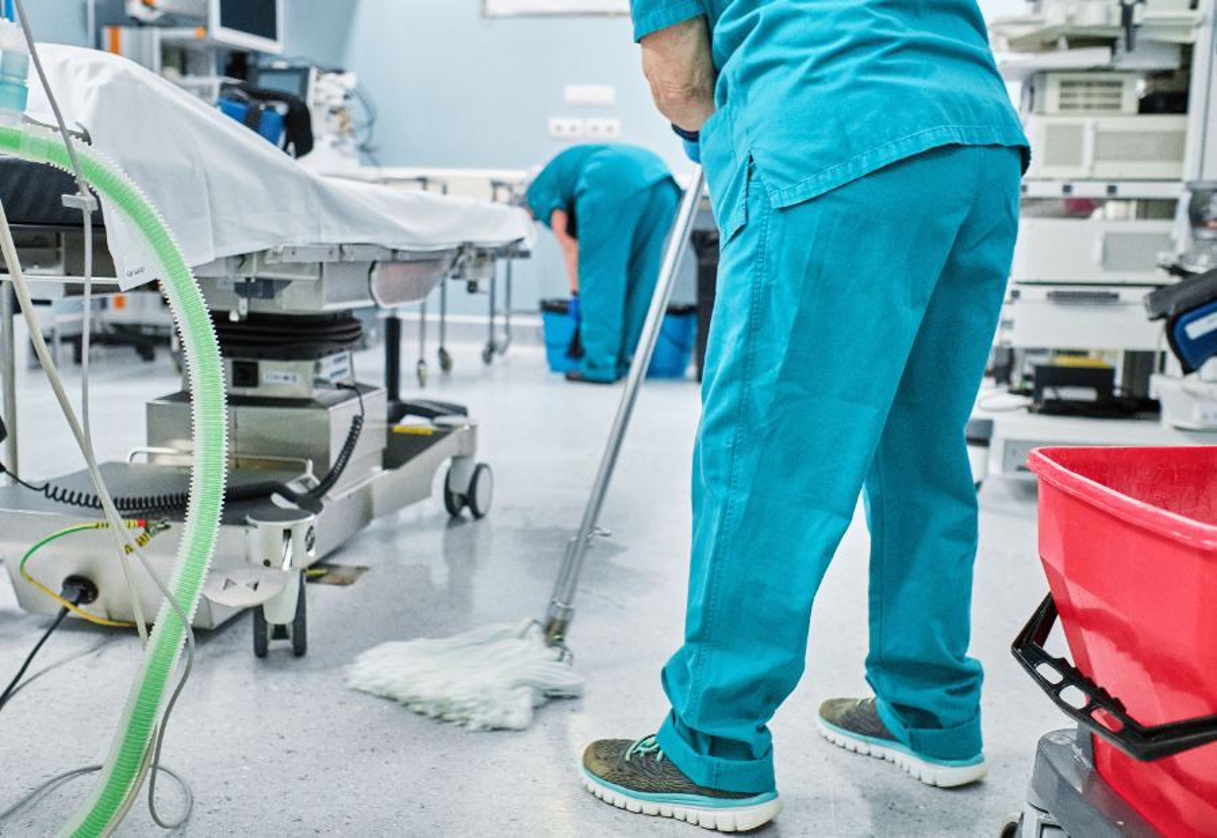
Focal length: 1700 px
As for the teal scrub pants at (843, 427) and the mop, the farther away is the mop.
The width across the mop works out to 0.31 m.
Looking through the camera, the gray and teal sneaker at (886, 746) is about 2.49 m away.
